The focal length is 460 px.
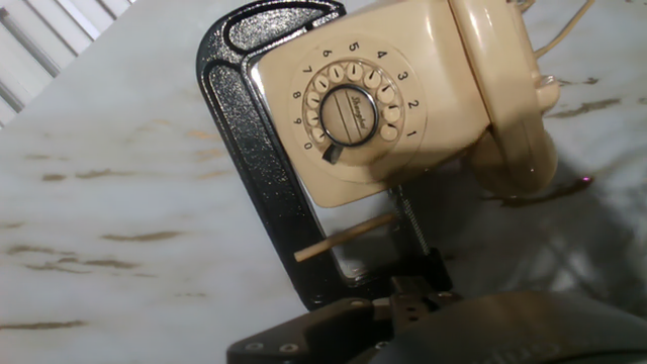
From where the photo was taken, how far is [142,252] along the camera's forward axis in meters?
0.42

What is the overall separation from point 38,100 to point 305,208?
0.25m

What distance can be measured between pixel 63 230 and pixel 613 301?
20.84 inches

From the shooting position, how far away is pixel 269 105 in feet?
1.22

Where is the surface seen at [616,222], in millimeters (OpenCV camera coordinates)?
(277, 38, 444)

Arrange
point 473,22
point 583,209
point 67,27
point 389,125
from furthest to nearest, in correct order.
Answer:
point 583,209 > point 67,27 > point 389,125 > point 473,22

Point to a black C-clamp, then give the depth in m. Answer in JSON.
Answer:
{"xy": [253, 173], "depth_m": 0.407}

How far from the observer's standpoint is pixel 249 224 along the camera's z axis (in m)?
0.42

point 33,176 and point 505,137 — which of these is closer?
point 505,137

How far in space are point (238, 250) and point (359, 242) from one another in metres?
0.11

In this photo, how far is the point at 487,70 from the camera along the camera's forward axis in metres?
0.31

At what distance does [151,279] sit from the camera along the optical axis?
42.6 centimetres

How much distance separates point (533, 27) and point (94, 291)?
0.47 m

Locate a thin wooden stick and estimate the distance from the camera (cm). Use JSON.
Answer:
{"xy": [344, 240], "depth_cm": 42.1}

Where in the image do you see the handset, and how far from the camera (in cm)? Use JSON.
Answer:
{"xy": [506, 91], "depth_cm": 31.0}

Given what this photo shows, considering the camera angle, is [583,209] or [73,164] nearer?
[73,164]

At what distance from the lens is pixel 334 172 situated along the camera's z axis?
36.2 cm

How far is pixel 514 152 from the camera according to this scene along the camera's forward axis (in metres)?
0.32

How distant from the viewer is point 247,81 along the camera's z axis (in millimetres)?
391

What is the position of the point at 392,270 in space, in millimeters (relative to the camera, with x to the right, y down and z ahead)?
(59, 81, 428)
